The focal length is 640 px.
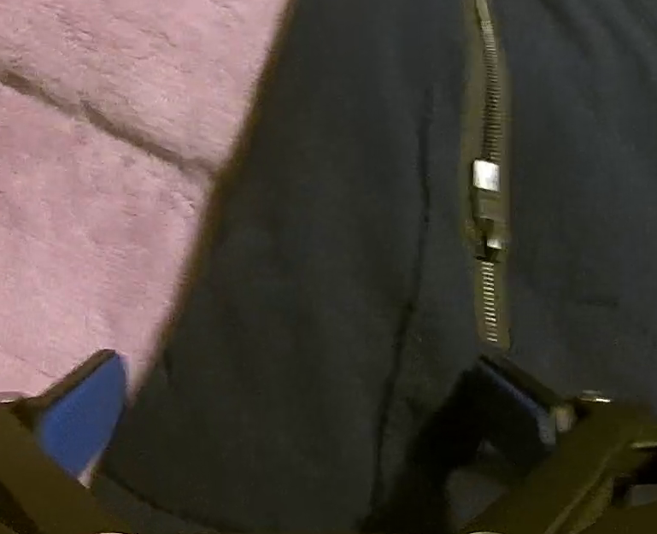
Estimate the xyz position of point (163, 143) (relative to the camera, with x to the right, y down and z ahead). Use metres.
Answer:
(-0.046, -0.034, 0.170)

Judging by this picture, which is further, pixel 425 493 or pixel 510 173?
pixel 510 173

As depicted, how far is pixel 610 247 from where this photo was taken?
0.203 m

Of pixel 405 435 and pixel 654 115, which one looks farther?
pixel 654 115

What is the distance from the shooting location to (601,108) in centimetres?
22.8

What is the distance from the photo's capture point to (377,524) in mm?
136

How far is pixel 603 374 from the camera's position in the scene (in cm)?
18.2

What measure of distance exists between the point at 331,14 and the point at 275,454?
0.125m

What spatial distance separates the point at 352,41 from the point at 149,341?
0.334 feet

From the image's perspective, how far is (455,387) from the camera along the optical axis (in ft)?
0.502

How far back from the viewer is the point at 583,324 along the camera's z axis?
0.605 ft

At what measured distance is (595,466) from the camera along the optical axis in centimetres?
7.9

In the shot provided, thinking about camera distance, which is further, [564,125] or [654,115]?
[654,115]

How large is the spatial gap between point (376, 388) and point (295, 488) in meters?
0.030

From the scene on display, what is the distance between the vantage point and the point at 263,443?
13.1 centimetres

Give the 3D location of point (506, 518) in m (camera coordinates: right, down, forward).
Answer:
(0.021, 0.030, 0.070)

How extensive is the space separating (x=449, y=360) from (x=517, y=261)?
0.044m

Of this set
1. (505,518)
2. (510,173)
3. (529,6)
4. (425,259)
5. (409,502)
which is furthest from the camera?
(529,6)

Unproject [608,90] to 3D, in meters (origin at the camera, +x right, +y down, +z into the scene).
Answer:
(0.114, -0.070, 0.234)

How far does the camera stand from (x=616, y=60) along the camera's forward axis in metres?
0.247

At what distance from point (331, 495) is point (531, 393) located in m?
0.048

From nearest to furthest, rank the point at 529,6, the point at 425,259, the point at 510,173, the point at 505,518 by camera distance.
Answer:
the point at 505,518
the point at 425,259
the point at 510,173
the point at 529,6

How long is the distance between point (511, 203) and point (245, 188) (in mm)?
82
